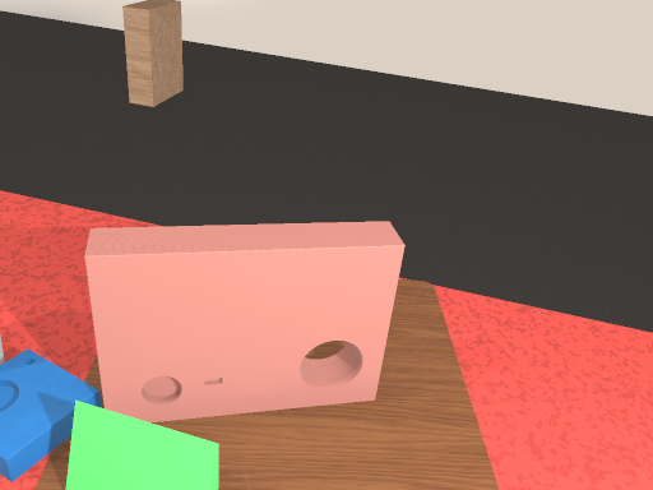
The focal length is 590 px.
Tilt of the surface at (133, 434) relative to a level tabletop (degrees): 70 degrees
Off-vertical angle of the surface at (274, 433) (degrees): 90 degrees
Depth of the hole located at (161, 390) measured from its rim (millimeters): 8 millimetres
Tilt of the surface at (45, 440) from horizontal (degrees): 89 degrees
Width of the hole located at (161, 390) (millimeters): 29 millimetres
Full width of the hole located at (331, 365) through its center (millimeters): 52 millimetres
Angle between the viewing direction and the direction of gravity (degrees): 60 degrees
